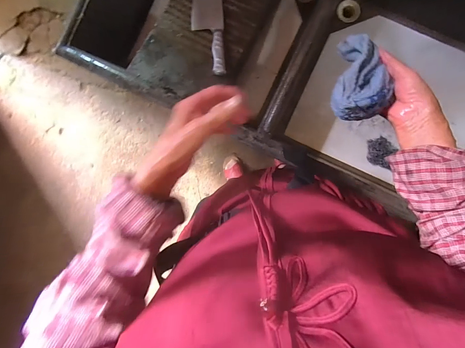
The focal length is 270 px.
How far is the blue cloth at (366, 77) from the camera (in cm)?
36.0
